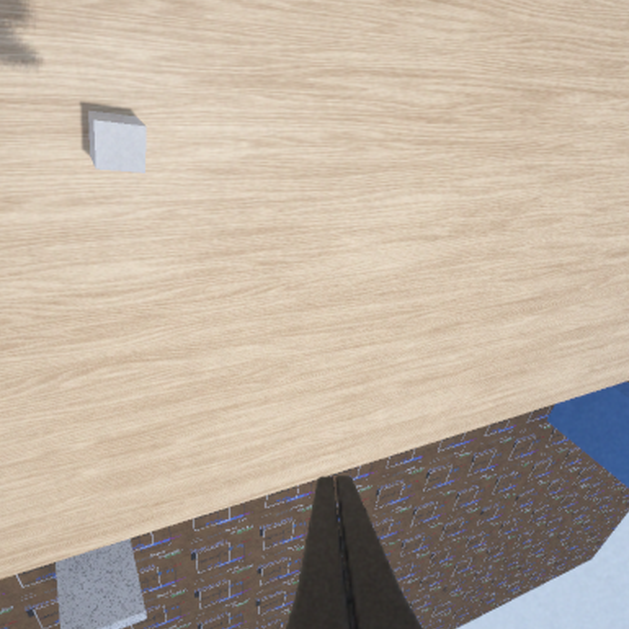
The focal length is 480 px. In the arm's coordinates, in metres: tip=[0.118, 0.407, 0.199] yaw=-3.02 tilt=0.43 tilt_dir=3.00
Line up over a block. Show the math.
Block: pixel (116, 142)
Where the gripper would land: (132, 169)
Offset right in the image ≈ -0.006 m
Offset up in the image ≈ 0.018 m
Image right, in the arm's axes = (cos(yaw), sin(yaw)) = (cos(-3.02), sin(-3.02)) = (-0.993, -0.121)
Image up, in the arm's axes = (-sin(yaw), cos(yaw)) = (0.121, -0.993)
Move = offset right × image right + offset up × image up = -0.006 × (-0.993, -0.121) + 0.018 × (0.121, -0.993) = (0.008, -0.017) m
Target = tip + move = (0.118, 0.407) + (0.008, -0.017) = (0.126, 0.390) m
Length of the move = √(0.008² + (-0.017)²) = 0.019 m
Already lined up (within 0.02 m)? 0.019 < 0.02, so yes
